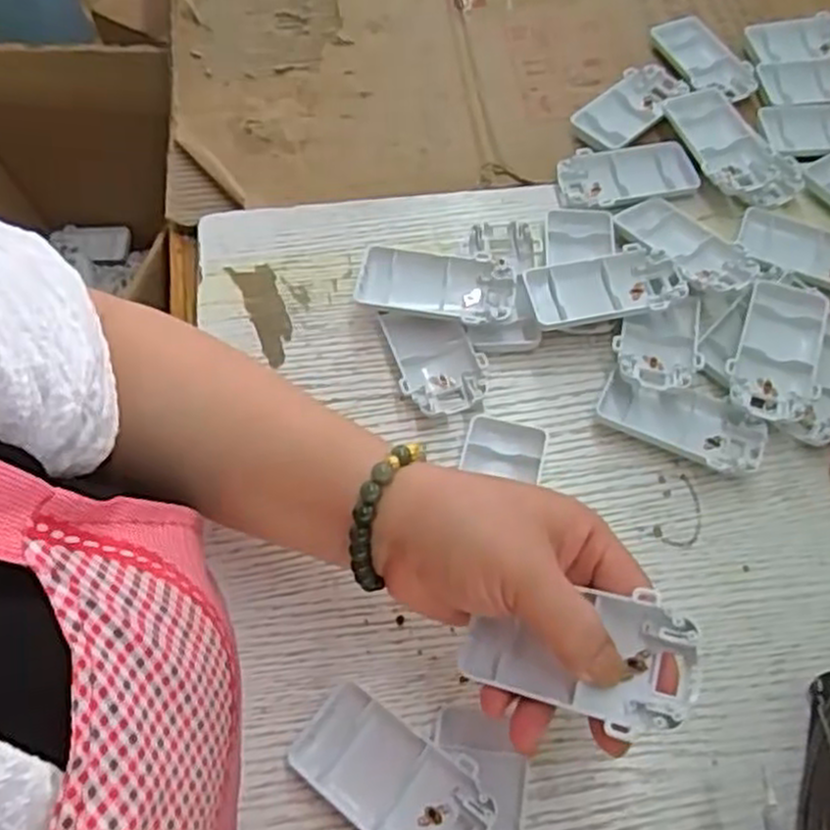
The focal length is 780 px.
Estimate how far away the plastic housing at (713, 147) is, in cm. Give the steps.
Opposite edges: (683, 96), (772, 205)
Physical size: about 10.0 cm
Apparent size = sqrt((772 - 683)^2 + (205 - 96)^2) = 141 px
Depth = focal length * physical size / apparent size = 780 * 10.0 / 141 = 55.3 cm
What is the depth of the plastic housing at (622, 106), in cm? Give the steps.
Opposite edges: (585, 144), (671, 73)
Physical size: about 8.3 cm
Apparent size = sqrt((671 - 585)^2 + (144 - 73)^2) = 112 px
Depth = focal length * physical size / apparent size = 780 * 8.3 / 112 = 57.8 cm
